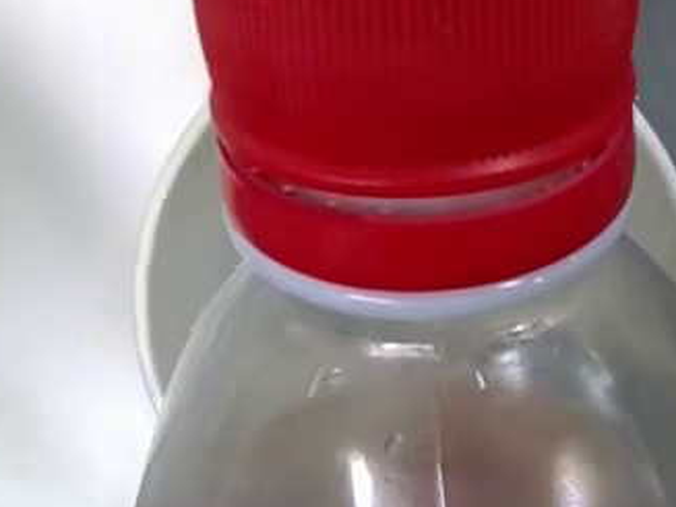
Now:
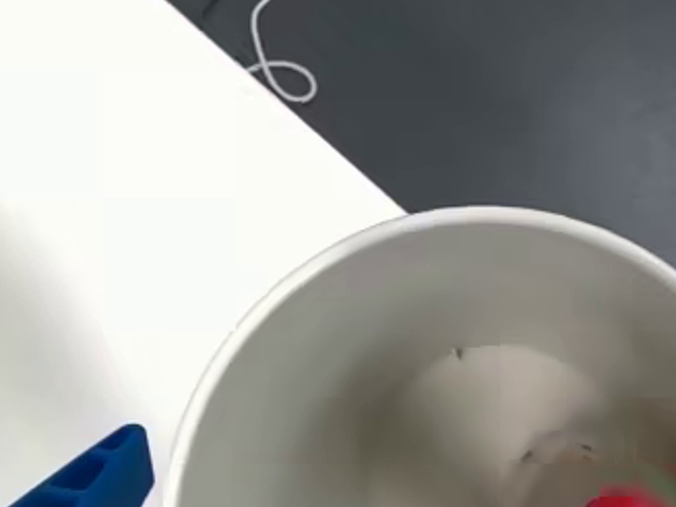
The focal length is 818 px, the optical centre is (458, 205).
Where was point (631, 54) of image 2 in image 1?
out of view
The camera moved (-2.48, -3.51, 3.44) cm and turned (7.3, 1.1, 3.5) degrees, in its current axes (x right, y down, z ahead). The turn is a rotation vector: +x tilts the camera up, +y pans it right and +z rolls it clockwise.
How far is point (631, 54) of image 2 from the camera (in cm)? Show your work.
Same point in image 1: out of view, so can't triangulate
Depth ≈ 132.6 cm
